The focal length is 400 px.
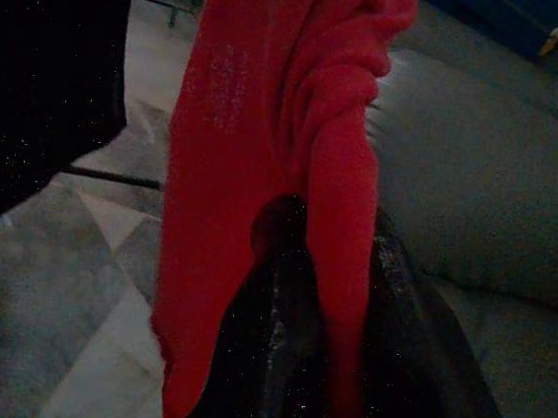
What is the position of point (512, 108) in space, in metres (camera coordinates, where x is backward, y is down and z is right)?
(-0.428, -0.111, 0.257)

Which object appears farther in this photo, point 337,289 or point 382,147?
point 382,147

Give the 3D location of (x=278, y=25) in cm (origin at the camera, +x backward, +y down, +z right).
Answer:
(-8.4, -4.0, 0.0)

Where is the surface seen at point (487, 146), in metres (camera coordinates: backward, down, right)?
(-0.396, -0.064, 0.212)

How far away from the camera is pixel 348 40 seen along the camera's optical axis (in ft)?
0.253

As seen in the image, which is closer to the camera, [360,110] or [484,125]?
[360,110]

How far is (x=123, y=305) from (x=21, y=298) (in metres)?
0.161

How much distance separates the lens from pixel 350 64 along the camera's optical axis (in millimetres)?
76

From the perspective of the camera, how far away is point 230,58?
108 mm

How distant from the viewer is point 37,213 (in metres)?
0.766

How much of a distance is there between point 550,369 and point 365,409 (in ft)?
1.721

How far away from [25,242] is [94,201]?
141 millimetres

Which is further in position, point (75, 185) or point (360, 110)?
point (75, 185)

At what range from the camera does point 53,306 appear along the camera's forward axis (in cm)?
69.8

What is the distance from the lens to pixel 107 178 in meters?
0.853

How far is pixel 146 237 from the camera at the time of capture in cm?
82.7

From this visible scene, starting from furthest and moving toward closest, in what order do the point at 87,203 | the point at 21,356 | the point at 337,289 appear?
the point at 87,203 → the point at 21,356 → the point at 337,289

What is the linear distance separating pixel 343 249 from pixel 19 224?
32.92 inches

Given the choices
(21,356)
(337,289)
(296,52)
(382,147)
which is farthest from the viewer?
(21,356)

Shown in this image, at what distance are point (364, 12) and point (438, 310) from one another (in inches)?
2.34

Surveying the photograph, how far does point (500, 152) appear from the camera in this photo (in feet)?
1.318

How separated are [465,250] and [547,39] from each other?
57.2cm

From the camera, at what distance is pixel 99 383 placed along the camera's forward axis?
663 millimetres
